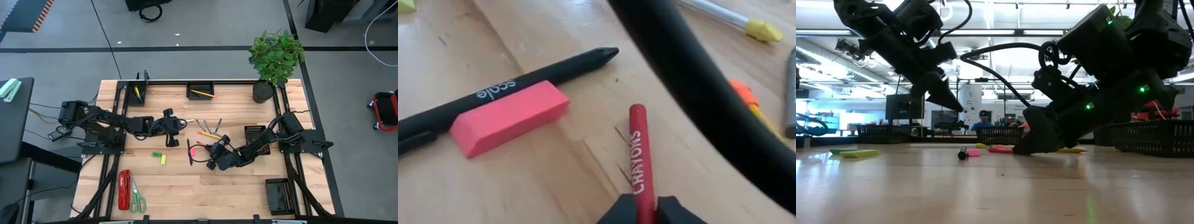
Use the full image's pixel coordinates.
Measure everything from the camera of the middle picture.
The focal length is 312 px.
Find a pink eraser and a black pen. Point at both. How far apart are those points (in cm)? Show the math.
Pink eraser: pixel (509, 117), depth ≈ 11.9 cm
Black pen: pixel (470, 103), depth ≈ 12.2 cm
Offset in the image plane ≈ 1.7 cm
Depth offset = 12.2 - 11.9 = 0.3 cm
Total distance = √(offset in the image plane² + depth offset²) = √(1.7² + 0.3²) = 1.7 cm
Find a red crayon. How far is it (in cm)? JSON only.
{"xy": [638, 173], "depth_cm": 11.0}
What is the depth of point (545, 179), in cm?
11.0
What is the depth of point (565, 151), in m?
0.12
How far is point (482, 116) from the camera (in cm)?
11.8
